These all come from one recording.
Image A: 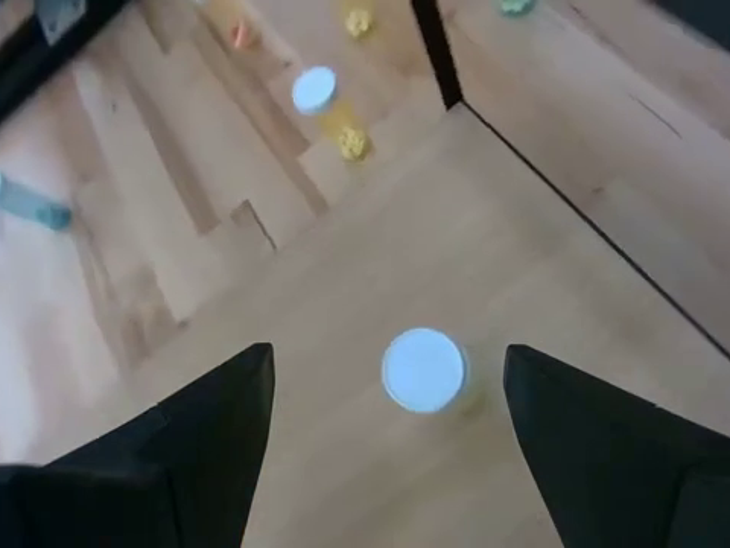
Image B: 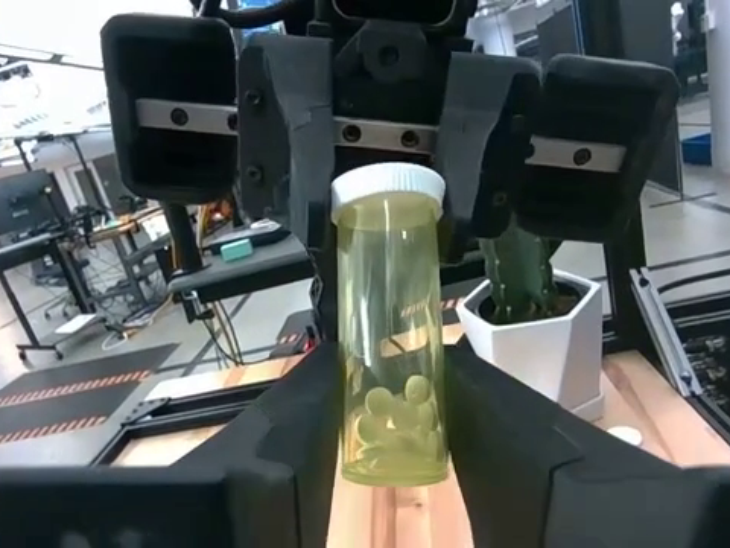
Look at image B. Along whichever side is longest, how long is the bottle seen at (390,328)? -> End to end, the bottle seen at (390,328) spans about 62 mm.
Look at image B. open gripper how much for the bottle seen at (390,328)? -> The bottle seen at (390,328) is roughly 21 mm across.
